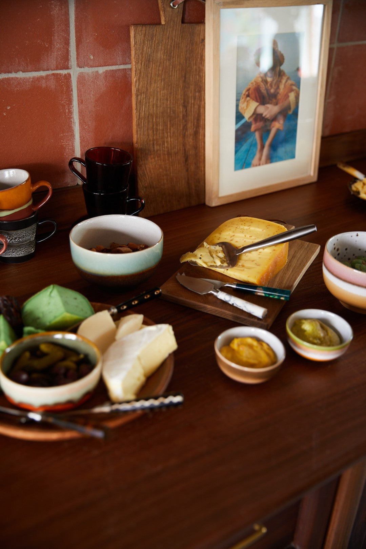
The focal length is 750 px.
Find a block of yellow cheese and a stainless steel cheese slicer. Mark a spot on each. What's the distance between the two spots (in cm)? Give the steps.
Block of yellow cheese: pixel (248, 261), depth ≈ 120.6 cm
Stainless steel cheese slicer: pixel (262, 244), depth ≈ 120.6 cm
Difference across the image ≈ 3.4 cm
Depth difference = 120.6 − 120.6 = 0.0 cm
Distance = √(difference across the image² + depth difference²) = √(3.4² + 0.0²) = 3.4 cm
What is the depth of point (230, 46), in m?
1.359
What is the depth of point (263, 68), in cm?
142.3
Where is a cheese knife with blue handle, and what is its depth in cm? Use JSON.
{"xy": [252, 289], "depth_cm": 114.8}
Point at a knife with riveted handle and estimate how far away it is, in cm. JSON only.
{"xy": [134, 404], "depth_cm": 92.7}
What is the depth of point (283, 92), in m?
1.478
